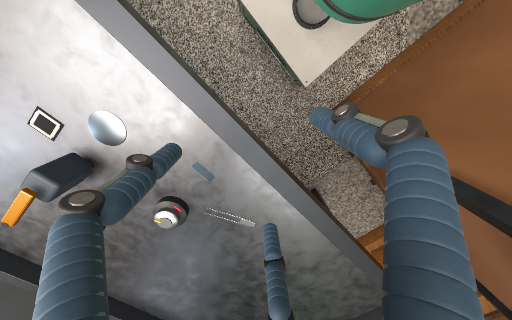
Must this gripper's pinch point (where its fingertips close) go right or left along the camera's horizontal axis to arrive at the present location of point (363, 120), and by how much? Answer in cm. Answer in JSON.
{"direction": "right", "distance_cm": 5.6}

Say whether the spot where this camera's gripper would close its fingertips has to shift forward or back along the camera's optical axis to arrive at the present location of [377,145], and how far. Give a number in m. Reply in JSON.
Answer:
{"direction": "back", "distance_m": 0.095}

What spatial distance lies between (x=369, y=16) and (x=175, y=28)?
114.5 cm

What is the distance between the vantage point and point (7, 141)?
51.6 centimetres

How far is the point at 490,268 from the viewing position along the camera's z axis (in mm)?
795

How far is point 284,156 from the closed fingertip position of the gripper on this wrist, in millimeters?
1375

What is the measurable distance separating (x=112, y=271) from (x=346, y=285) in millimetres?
1032

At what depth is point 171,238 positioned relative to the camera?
0.69 meters

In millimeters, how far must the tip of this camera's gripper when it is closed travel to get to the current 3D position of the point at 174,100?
411

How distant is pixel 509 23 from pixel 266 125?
122.0cm

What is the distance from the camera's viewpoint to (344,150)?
4.944ft

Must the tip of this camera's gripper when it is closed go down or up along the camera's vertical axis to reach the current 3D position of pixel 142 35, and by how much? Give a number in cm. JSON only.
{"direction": "up", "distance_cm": 26.1}

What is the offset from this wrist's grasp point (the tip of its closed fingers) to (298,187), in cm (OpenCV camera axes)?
(12.6, 7.1, 36.3)

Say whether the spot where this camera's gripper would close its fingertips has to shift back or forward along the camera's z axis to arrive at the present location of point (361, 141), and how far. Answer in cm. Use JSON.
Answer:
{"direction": "back", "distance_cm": 8.8}

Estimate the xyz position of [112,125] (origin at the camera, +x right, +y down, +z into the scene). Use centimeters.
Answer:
(-39.5, -9.5, 49.9)

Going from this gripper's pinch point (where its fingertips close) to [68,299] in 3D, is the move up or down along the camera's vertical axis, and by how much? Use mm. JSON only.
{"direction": "down", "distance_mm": 29}

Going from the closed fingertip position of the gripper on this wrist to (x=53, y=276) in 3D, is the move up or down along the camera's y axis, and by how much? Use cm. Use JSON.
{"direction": "down", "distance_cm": 2.5}

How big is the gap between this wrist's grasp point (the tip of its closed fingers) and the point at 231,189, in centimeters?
44.9

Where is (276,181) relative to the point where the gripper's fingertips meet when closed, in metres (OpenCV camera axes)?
(0.061, 0.052, 0.353)

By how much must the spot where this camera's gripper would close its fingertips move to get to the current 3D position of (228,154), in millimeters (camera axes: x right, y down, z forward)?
(-81, -26, 379)
